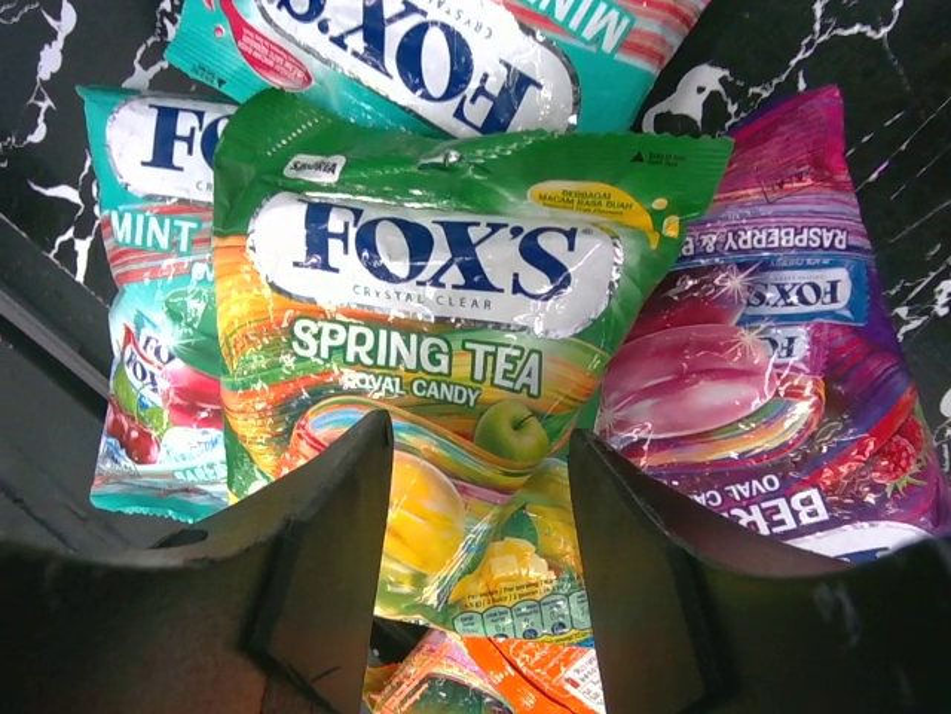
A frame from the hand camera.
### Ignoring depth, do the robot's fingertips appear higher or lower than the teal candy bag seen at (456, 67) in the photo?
Lower.

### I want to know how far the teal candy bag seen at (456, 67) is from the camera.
Around 6.2 inches.

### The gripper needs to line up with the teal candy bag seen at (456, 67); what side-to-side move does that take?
0.2 inches to the left.

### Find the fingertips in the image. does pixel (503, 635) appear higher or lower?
Lower.

